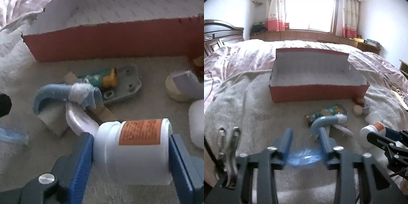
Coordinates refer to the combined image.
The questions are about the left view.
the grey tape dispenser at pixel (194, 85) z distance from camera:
16.6cm.
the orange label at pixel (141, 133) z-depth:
11.3cm.
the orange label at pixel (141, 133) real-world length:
2.2cm.
